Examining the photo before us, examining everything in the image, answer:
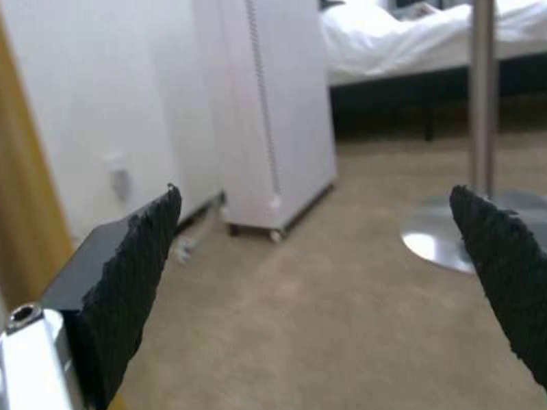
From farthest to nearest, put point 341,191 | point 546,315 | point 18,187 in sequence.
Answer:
point 341,191 → point 18,187 → point 546,315

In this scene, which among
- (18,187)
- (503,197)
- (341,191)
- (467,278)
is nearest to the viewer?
(18,187)

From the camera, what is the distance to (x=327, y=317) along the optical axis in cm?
94.8

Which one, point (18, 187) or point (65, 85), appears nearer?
point (18, 187)

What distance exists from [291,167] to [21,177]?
0.98m

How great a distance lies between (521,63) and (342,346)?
171.0 centimetres

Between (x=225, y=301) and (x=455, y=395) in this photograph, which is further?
(x=225, y=301)

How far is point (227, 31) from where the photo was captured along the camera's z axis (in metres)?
1.23

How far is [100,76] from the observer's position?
53.42 inches

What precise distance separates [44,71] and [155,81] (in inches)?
17.79

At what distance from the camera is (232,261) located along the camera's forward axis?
1346mm

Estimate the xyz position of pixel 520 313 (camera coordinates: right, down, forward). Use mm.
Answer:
(69, 23, 88)

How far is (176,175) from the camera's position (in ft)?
5.50

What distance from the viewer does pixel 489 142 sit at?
102.5 cm

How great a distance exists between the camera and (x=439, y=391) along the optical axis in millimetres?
680

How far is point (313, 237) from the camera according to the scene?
136.1cm

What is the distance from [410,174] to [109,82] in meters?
1.44

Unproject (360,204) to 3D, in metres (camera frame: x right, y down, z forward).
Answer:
(0.405, -0.003, 1.525)

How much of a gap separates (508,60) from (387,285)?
1442mm

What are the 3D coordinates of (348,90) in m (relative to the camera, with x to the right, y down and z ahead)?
(0.529, -0.606, 2.292)

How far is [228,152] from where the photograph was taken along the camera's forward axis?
1.39 metres

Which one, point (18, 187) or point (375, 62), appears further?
point (375, 62)

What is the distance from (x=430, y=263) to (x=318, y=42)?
3.004 ft
